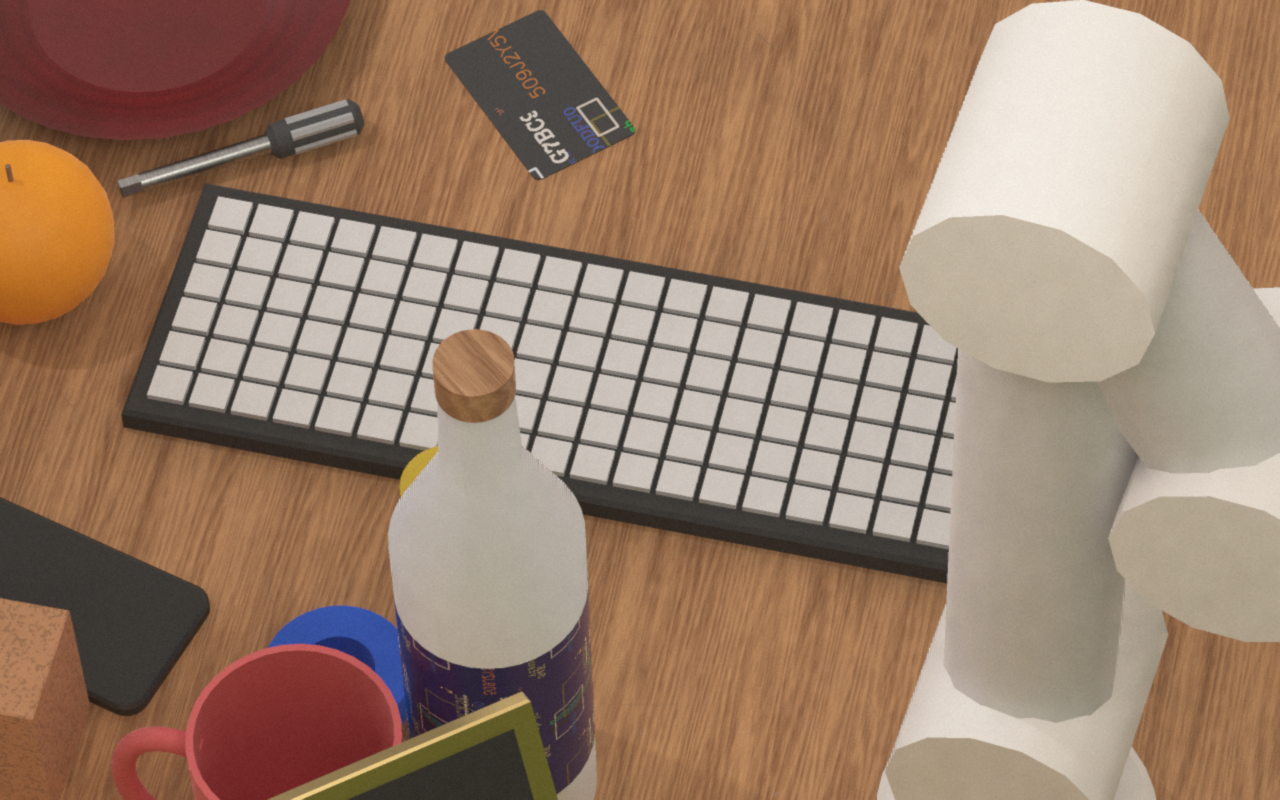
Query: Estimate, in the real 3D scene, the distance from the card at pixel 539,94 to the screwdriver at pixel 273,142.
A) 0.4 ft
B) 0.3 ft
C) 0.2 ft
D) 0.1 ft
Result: A
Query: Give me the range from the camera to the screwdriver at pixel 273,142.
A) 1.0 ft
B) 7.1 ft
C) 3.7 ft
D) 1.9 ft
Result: B
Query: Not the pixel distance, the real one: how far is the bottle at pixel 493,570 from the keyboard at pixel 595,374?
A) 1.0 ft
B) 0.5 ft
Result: A
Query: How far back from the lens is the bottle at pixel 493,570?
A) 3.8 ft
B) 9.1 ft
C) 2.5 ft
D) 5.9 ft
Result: D
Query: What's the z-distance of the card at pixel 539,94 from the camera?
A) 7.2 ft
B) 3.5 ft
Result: A
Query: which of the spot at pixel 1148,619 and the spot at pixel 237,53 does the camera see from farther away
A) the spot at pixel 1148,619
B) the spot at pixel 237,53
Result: B
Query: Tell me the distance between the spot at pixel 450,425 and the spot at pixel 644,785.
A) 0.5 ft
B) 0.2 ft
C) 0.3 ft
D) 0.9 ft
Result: D
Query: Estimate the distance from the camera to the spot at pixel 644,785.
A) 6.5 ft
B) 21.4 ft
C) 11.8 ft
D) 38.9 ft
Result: A
